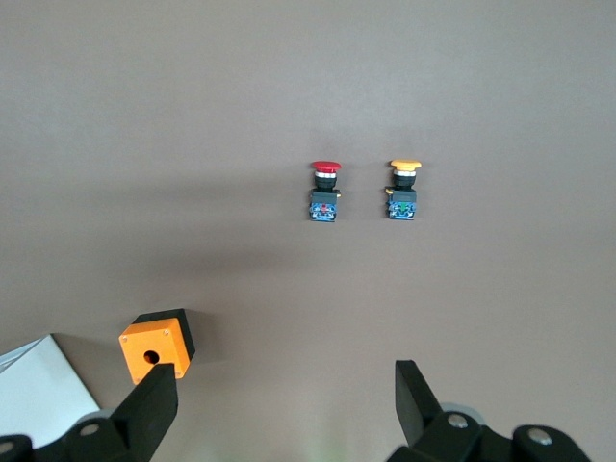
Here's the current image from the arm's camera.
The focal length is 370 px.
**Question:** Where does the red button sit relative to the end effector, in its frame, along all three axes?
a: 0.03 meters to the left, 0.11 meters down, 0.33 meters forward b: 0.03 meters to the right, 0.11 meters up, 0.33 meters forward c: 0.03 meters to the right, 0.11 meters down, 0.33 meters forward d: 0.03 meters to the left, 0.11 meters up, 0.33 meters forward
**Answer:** b

